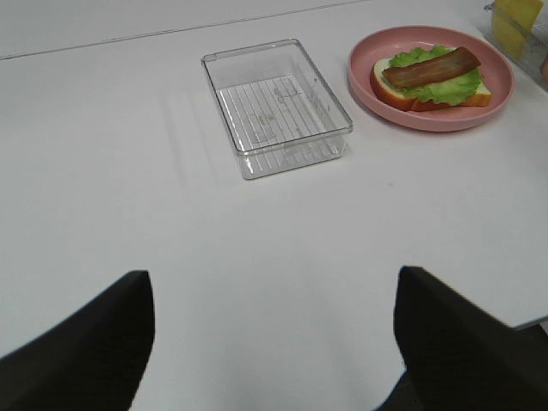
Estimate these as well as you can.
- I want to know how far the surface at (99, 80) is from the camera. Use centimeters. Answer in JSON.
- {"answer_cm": 58.7}
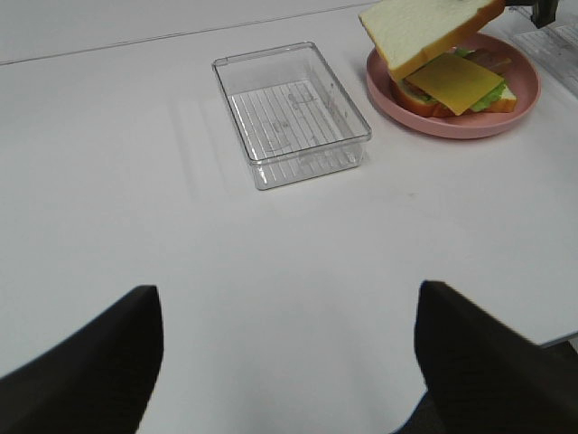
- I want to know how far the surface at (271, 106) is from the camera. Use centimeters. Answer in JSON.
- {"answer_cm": 56.6}
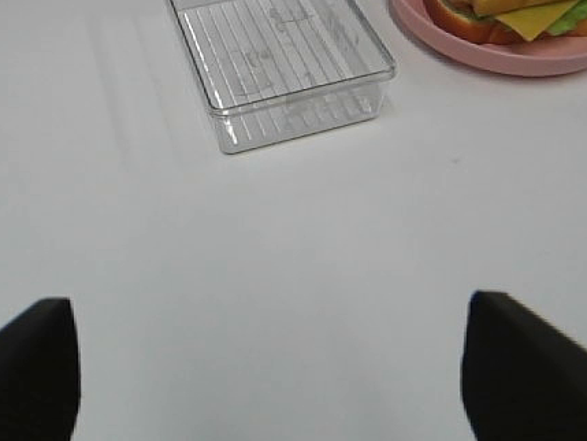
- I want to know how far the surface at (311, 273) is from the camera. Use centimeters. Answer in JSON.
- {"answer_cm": 41.6}
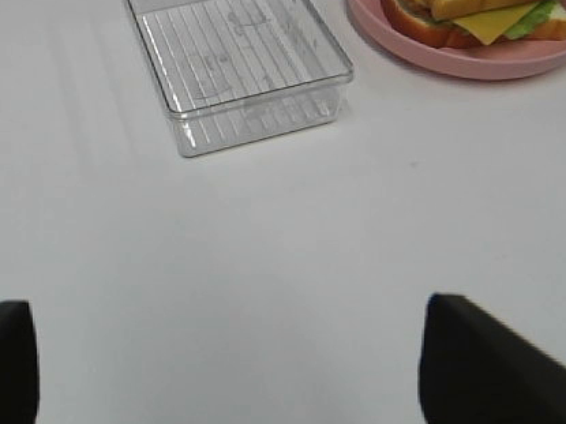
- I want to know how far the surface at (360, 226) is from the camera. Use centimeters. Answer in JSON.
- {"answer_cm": 44.1}
